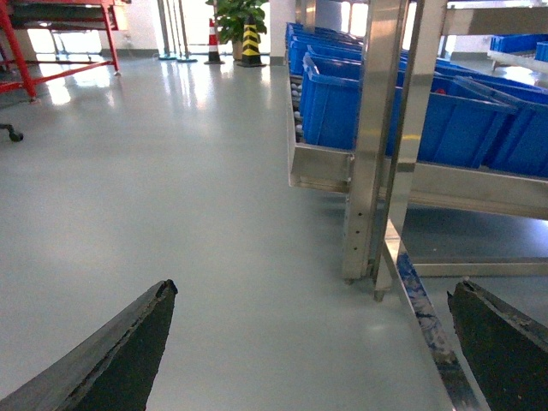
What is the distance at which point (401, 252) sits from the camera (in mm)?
715

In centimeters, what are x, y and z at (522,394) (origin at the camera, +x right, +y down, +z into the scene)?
(5.2, 3.9, 7.4)

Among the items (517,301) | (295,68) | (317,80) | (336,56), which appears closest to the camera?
(317,80)

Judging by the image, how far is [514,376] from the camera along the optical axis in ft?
0.248

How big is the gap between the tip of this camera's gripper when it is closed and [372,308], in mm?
799

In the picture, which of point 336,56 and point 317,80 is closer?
point 317,80

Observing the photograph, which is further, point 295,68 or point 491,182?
point 295,68

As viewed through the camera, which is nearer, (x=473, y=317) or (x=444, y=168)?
(x=473, y=317)

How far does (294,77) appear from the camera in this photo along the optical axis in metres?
1.478

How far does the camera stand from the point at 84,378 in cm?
6.6

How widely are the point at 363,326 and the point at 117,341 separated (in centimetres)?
78.8

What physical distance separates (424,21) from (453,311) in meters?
0.575

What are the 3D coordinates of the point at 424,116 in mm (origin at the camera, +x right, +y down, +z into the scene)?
(264, -176, 621)

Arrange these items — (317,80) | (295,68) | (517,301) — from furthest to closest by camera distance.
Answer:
(295,68) → (517,301) → (317,80)

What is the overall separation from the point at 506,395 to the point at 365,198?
2.319 feet

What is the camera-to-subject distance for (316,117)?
79.0 centimetres

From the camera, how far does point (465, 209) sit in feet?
2.800

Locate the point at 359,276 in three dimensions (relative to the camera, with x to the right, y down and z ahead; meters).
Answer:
(0.209, 0.168, 0.900)

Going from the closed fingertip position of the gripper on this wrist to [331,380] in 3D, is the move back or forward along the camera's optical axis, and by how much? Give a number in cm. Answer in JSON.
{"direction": "forward", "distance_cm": 57.6}

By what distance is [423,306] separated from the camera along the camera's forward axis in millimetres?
573

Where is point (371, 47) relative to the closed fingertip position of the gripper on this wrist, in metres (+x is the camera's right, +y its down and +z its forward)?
(0.157, -0.324, 0.517)

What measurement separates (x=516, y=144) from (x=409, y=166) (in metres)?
0.359

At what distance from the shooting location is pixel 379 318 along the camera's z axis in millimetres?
816

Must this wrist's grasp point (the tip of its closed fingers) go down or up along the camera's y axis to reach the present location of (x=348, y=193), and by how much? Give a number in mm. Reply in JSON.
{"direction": "up", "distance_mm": 69}

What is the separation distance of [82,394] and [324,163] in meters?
0.750

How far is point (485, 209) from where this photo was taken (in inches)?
33.58

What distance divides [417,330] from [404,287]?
0.094 metres
